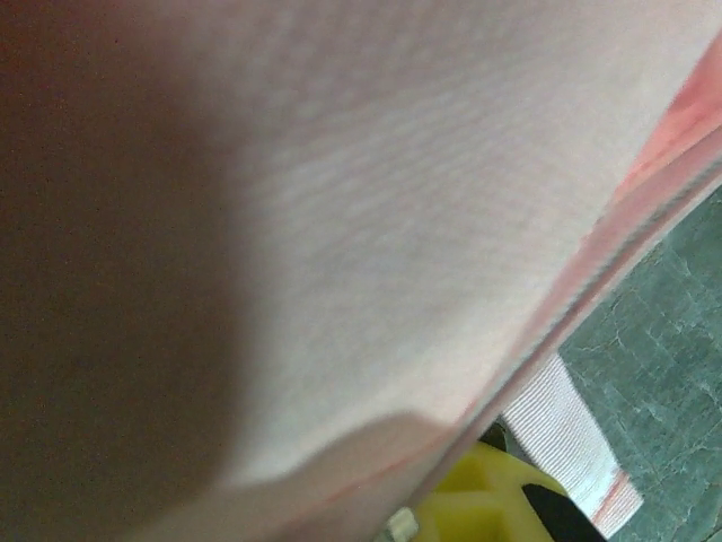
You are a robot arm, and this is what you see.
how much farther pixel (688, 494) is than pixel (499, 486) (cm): 10.0
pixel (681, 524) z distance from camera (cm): 16.2
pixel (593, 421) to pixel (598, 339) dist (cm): 2.7
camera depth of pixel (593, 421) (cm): 14.5
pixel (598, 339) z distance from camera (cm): 14.5
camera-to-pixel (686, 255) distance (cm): 15.5
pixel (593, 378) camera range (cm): 14.5
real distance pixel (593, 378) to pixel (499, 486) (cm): 10.1
